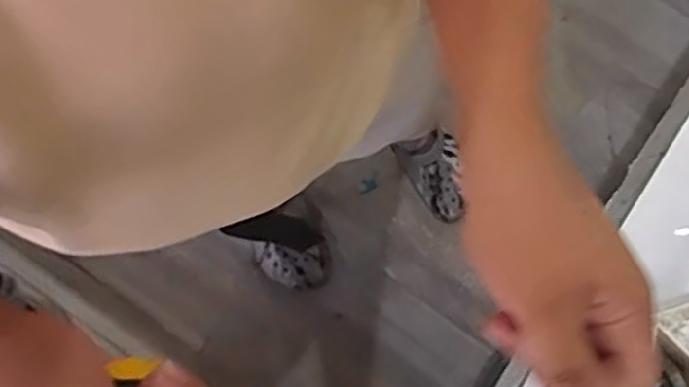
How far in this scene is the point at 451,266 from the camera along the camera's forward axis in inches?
52.16

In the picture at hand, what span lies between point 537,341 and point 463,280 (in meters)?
1.03

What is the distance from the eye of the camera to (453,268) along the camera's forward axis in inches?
52.04

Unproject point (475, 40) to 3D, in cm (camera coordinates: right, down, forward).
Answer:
(5.9, -6.8, 31.0)

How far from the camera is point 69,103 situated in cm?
25.5

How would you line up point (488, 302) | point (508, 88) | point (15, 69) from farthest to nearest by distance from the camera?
point (488, 302), point (508, 88), point (15, 69)

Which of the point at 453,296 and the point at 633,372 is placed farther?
the point at 453,296

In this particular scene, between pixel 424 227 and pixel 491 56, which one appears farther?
pixel 424 227

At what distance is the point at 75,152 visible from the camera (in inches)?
11.24

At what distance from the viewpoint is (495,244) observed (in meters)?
0.30

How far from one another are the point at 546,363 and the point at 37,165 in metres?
0.21

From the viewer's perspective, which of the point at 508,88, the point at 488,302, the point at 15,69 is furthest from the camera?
the point at 488,302

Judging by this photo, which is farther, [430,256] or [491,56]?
[430,256]

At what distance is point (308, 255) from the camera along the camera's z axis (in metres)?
1.33

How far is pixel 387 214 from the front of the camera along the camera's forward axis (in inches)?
54.21

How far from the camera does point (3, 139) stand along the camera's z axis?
10.40 inches

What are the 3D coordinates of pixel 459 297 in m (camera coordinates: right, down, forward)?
(0.216, 0.188, 1.308)

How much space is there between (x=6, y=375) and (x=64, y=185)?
79 millimetres

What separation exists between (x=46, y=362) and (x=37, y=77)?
0.09 metres

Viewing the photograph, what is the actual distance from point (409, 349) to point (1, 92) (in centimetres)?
115.1

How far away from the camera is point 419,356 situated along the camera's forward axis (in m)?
1.31

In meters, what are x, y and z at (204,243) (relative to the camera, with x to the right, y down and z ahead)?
(-0.242, 0.087, 1.395)

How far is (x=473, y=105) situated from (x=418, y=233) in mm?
1057
